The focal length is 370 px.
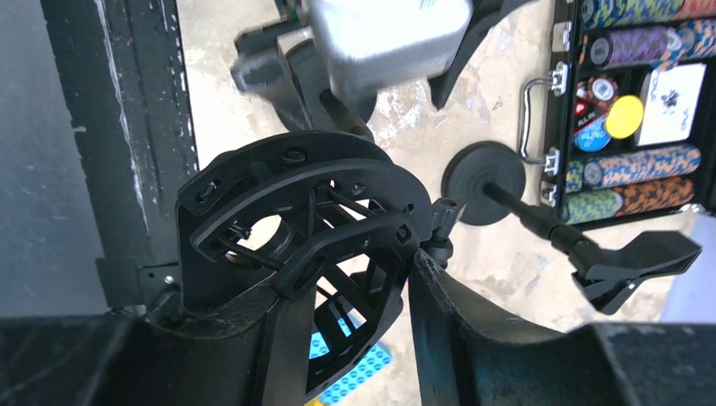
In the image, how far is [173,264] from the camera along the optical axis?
0.431m

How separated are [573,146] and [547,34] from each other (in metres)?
0.142

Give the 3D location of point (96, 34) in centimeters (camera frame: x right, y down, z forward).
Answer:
(-25.1, -16.2, 33.9)

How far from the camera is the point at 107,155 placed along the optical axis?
377 millimetres

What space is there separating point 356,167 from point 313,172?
0.042 ft

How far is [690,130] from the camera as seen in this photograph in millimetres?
463

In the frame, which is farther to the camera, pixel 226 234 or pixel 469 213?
pixel 469 213

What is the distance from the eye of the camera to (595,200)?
0.460 m

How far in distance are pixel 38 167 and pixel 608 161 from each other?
637mm

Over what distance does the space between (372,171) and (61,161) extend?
0.408m

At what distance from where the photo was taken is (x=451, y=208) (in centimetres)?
15.7

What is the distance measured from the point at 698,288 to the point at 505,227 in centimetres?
37.2

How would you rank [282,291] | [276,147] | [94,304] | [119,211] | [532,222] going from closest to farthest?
1. [282,291]
2. [276,147]
3. [532,222]
4. [119,211]
5. [94,304]

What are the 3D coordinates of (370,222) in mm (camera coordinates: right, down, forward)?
(2, 4, 114)

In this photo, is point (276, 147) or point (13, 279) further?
point (13, 279)

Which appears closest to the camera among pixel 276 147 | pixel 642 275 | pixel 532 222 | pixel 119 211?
pixel 276 147

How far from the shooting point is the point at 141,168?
1.278ft

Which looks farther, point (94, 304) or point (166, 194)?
point (94, 304)

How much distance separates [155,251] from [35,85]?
7.77 inches

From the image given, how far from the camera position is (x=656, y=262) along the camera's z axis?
25.2 centimetres

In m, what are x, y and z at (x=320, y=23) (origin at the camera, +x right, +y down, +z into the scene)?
(-0.012, -0.049, 0.097)

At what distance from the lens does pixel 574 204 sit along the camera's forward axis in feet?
1.500

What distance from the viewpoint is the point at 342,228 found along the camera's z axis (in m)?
0.110
